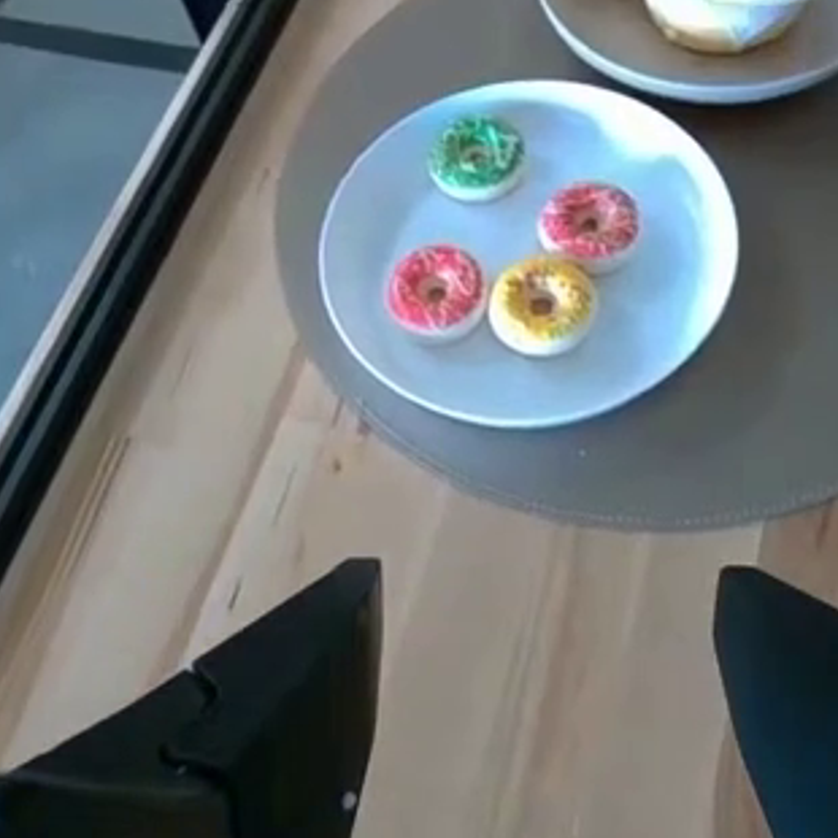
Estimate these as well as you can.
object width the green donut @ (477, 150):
0.05 m
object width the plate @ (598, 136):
0.20 m
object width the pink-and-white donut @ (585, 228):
0.05 m
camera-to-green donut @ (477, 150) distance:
0.45 m
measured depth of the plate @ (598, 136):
0.46 m
